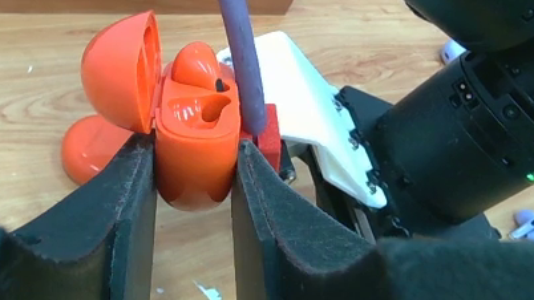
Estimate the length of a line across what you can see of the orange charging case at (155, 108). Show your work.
Actual span ≈ 3.7 cm
Edge pixels: (85, 92), (239, 127)
Span in the image = √((239 - 85)² + (127 - 92)²) = 158 px
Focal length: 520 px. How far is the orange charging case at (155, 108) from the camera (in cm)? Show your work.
Depth = focal length × actual span / span in the image = 520 × 3.7 / 158 = 12.2 cm
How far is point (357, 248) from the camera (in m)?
0.074
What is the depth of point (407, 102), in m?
0.218
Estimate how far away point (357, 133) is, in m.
0.213
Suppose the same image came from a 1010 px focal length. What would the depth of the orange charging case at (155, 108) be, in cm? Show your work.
Depth = focal length × actual span / span in the image = 1010 × 3.7 / 158 = 23.7 cm
